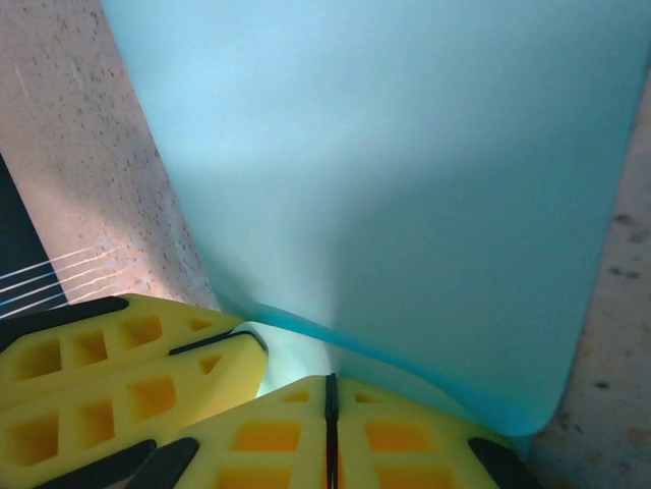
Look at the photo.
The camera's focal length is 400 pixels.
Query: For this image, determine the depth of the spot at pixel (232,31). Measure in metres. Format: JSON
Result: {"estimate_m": 0.07}
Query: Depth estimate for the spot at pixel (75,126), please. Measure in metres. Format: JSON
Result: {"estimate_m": 0.19}
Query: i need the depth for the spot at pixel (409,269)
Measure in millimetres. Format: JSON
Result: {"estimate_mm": 65}
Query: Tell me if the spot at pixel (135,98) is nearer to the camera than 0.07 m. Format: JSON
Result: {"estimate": false}
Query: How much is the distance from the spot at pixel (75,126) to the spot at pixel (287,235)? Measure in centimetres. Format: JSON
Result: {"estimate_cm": 16}
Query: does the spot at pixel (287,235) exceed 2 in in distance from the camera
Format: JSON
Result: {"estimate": true}
